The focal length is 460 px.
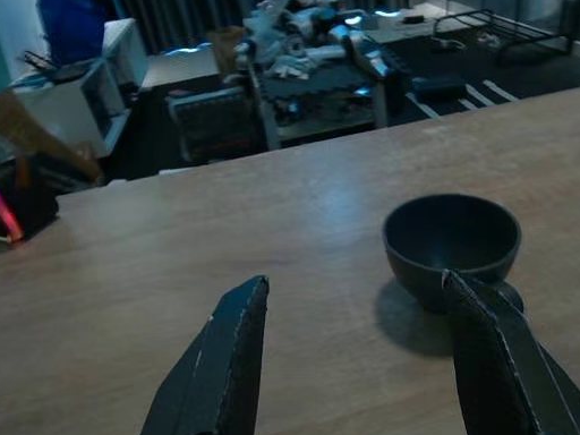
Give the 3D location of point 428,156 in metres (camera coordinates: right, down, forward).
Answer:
(0.164, -0.071, 0.542)

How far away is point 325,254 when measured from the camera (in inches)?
16.63

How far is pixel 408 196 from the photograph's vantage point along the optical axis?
0.478 m

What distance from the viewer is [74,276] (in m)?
0.465

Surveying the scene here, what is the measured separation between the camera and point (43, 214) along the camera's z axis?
21.78 inches

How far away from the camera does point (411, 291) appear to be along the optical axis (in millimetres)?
319

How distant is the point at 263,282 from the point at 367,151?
50.0 centimetres

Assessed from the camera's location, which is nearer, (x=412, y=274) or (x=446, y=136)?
(x=412, y=274)

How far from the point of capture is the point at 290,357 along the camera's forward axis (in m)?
0.329

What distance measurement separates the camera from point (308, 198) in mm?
510

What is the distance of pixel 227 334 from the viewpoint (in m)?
0.081

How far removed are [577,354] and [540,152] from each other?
289 millimetres

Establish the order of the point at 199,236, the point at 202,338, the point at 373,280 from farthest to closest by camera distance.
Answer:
the point at 199,236
the point at 373,280
the point at 202,338

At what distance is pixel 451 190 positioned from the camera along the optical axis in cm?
47.5

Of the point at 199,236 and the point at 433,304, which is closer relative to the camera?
the point at 433,304

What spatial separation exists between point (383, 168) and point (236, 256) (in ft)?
0.681

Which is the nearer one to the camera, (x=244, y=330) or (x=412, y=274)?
(x=244, y=330)

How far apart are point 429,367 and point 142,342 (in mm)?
221

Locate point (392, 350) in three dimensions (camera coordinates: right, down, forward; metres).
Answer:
(0.071, 0.093, 0.317)

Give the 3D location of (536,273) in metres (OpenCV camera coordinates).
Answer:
(0.193, 0.044, 0.353)

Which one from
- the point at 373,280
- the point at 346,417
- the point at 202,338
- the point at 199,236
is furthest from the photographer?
the point at 199,236

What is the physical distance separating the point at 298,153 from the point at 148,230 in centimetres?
21.3

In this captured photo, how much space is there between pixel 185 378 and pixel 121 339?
33.6 cm
